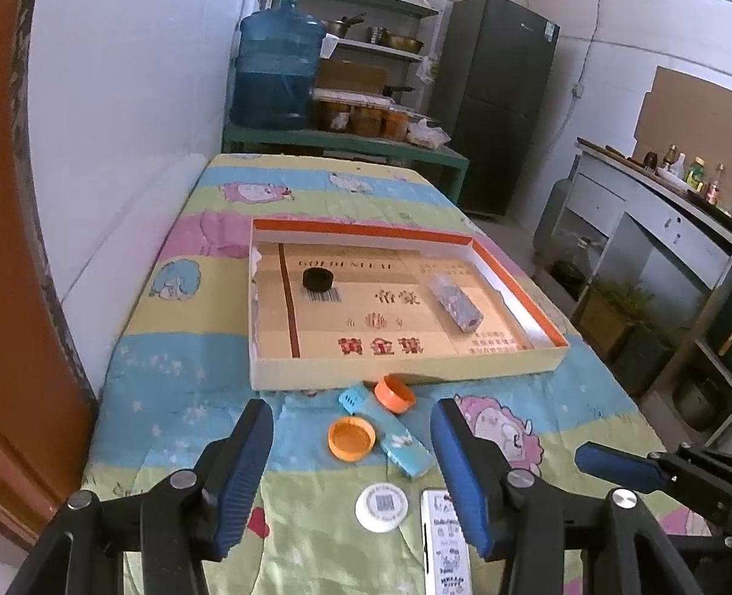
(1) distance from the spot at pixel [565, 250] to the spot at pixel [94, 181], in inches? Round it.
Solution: 70 in
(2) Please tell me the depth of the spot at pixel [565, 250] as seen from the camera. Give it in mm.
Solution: 1557 mm
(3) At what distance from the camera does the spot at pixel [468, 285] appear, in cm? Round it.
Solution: 44 cm
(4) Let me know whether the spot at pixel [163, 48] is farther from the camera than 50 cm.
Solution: nope
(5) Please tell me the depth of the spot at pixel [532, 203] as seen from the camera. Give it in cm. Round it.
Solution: 232 cm
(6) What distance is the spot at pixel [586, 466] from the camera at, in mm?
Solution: 168 mm
